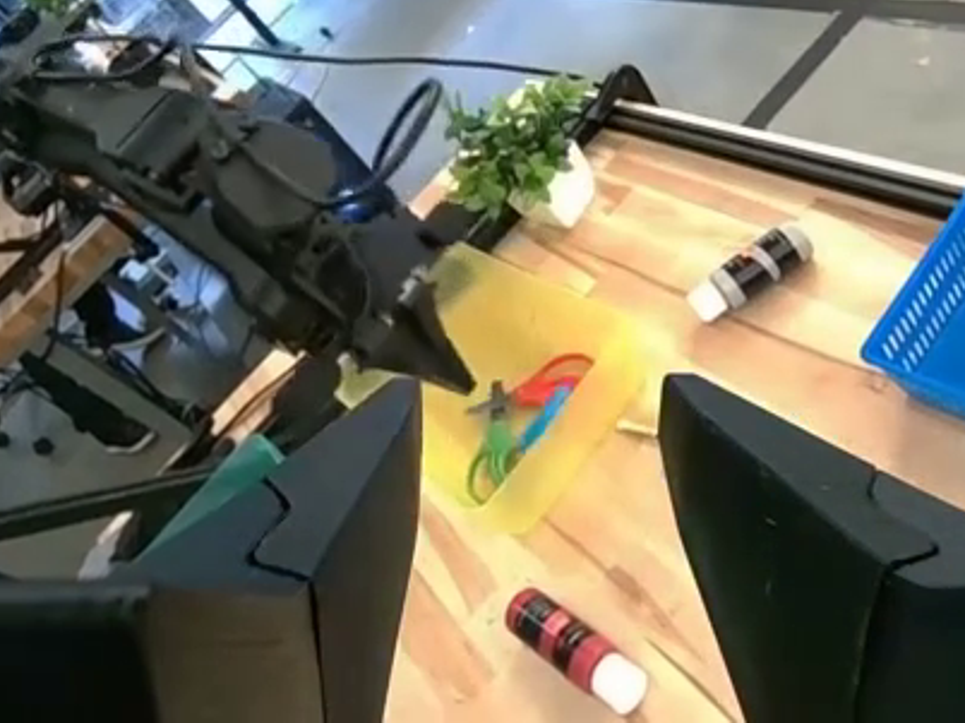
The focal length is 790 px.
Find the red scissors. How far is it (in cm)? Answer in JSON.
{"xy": [526, 390], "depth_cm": 68.0}
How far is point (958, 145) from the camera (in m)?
1.578
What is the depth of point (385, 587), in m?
0.081
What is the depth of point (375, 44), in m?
3.694
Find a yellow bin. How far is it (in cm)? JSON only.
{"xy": [522, 323], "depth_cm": 73.8}
